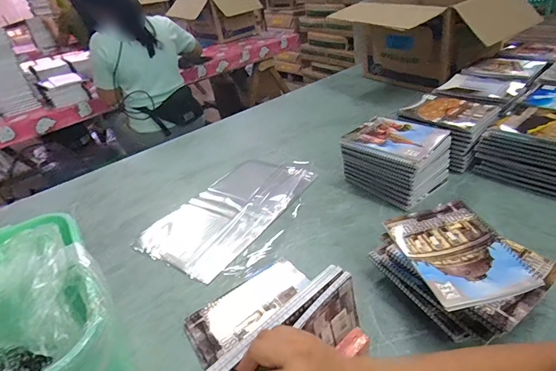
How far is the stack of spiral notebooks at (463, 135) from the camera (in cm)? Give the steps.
Opposite edges: (399, 110), (474, 155)
True size ≈ 22.0 cm
Size in pixels = √((474 - 399)² + (155 - 110)²) = 87 px
Focal length ≈ 350 px
Depth = focal length × true size / size in pixels = 350 × 22.0 / 87 = 88.5 cm
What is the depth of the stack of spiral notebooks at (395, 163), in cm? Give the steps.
Opposite edges: (342, 163), (449, 163)
True size ≈ 25.0 cm
Size in pixels = 449 - 342 = 107 px
Depth = focal length × true size / size in pixels = 350 × 25.0 / 107 = 81.8 cm
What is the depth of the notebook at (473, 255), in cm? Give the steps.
Opposite edges: (384, 223), (543, 284)
True size ≈ 26.1 cm
Size in pixels = √((543 - 384)² + (284 - 223)²) = 170 px
Depth = focal length × true size / size in pixels = 350 × 26.1 / 170 = 53.7 cm
